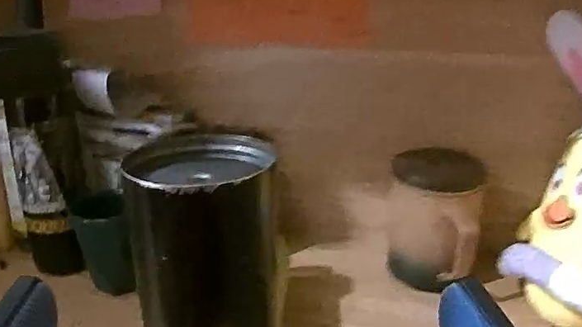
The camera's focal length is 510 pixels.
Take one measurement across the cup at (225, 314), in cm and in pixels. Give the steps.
True size: about 6.0 cm
Edges: (142, 319), (280, 311)
Size in pixels = sqrt((280 - 142)^2 + (319 - 311)^2) = 138 px
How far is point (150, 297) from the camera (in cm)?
20.2
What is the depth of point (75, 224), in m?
0.447
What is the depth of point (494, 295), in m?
0.433
